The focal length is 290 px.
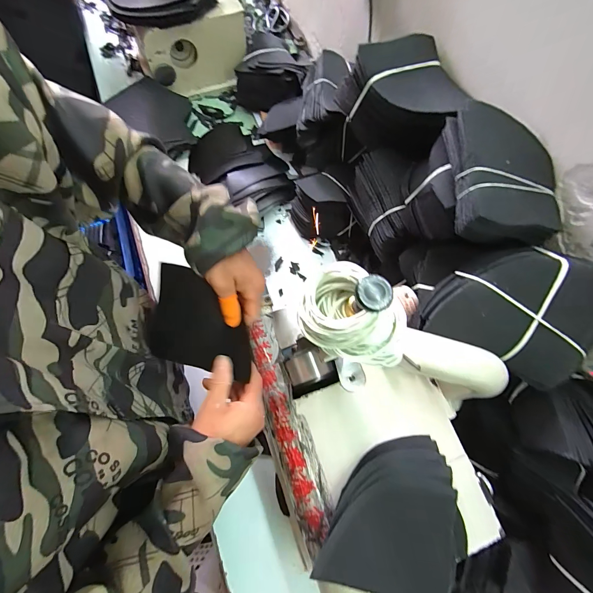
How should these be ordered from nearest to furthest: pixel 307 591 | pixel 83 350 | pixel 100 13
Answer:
pixel 83 350 → pixel 307 591 → pixel 100 13

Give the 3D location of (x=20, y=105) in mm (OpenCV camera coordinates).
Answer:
(-208, -144, 217)

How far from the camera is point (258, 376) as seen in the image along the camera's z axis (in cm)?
34.2

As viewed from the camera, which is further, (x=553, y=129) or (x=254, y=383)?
(x=553, y=129)

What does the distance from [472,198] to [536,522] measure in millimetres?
372

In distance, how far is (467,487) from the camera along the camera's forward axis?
339mm

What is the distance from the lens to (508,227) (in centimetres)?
30.3

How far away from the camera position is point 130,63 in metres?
0.725

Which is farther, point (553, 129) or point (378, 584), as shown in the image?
point (553, 129)

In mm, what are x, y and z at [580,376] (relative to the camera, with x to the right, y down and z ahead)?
(346, 98, 351)

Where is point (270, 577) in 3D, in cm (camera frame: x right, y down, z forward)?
(-3.8, 41.5, 42.4)

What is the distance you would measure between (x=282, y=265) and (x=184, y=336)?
26.4 centimetres

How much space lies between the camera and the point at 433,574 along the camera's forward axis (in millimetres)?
300

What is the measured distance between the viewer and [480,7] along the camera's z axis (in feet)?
1.665

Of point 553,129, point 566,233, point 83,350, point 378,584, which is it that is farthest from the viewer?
point 553,129

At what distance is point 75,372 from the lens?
247 mm

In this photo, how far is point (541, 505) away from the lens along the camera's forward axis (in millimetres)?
321

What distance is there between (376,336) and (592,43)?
77.8 cm

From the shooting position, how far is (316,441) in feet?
1.152

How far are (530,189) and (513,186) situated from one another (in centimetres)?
2.4

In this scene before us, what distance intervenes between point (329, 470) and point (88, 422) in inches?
10.03

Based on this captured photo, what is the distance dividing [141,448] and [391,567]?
0.942 feet
